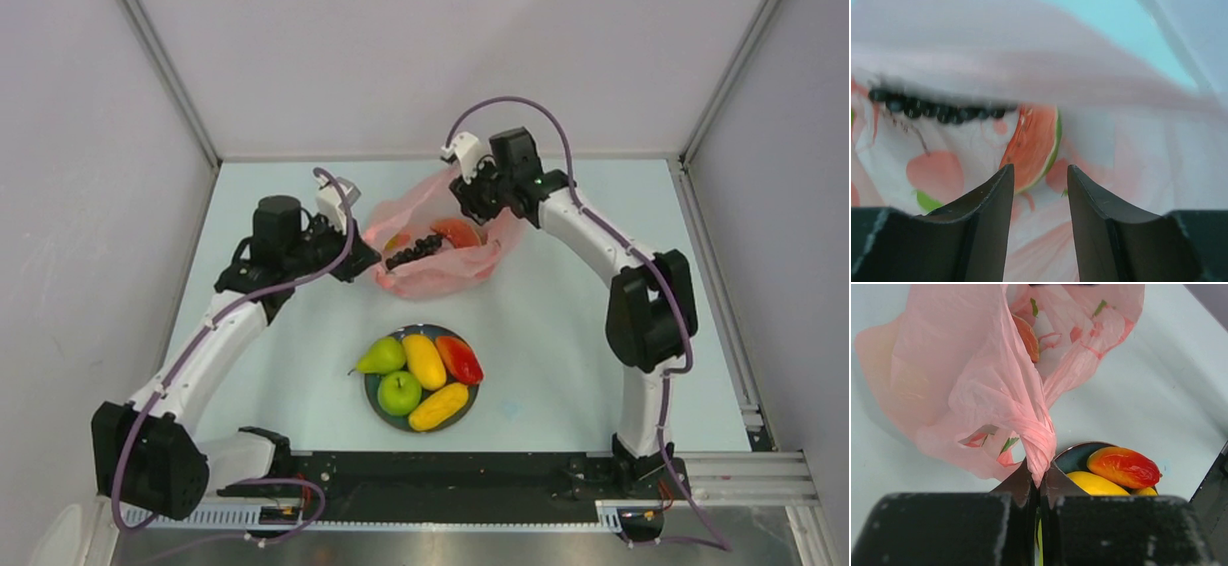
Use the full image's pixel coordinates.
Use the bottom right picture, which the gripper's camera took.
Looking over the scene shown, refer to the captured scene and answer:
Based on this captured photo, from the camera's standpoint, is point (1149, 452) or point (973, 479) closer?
point (973, 479)

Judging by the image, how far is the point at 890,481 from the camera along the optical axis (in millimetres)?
295

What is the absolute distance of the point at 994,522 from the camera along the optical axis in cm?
3.2

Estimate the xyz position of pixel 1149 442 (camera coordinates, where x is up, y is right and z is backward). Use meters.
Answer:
(-0.034, 0.198, -0.422)

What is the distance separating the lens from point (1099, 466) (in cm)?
32.4

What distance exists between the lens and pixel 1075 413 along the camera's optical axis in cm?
39.6

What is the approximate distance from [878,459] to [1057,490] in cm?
31.0

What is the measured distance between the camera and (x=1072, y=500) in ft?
0.11

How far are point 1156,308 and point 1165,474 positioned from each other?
0.38 metres

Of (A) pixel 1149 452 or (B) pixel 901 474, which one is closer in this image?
(B) pixel 901 474

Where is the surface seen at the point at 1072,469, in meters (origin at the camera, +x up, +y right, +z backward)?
(-0.068, 0.046, -0.348)

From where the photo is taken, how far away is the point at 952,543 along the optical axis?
0.03 m

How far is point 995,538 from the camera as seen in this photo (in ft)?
0.10

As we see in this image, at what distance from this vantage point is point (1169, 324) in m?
0.53

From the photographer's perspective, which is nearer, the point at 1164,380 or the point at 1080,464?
the point at 1080,464

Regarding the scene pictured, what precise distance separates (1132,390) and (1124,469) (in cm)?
19.0

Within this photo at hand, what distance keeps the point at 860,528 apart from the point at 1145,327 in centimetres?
60.8

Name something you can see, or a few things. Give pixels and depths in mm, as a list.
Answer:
- plate (1076,456): 352 mm
